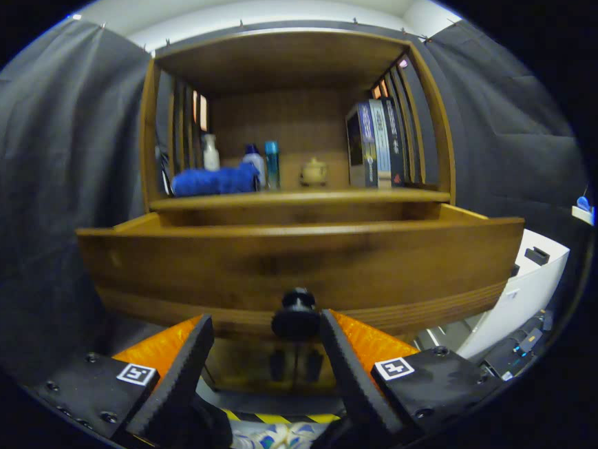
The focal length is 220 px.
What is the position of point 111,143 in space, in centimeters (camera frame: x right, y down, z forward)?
(-82.5, -42.7, 66.0)

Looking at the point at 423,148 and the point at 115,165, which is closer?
the point at 423,148

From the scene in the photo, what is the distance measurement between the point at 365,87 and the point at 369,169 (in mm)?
358

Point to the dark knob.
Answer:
(296, 312)

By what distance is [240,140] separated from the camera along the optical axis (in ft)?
2.19

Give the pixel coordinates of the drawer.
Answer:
(300, 260)

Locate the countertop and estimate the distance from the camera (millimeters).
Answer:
(300, 197), 338 millimeters

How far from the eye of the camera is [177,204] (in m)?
0.34

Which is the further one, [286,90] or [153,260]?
[286,90]

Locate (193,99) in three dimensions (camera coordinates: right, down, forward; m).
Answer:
(-0.283, -0.412, 0.479)

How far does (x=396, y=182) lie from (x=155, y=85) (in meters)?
0.61

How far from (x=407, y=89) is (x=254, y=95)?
0.48 metres

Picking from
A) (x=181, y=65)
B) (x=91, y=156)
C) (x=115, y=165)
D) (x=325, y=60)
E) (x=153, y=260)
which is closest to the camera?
(x=153, y=260)

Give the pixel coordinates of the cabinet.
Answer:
[294,62]

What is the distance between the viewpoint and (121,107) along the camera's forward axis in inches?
26.54

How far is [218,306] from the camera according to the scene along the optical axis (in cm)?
18.5

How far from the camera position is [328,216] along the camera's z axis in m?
0.36

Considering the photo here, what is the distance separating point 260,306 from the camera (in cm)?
18.3

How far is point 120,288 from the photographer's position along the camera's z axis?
0.606 feet

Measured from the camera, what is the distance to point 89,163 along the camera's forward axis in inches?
21.62

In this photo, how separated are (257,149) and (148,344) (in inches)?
27.47
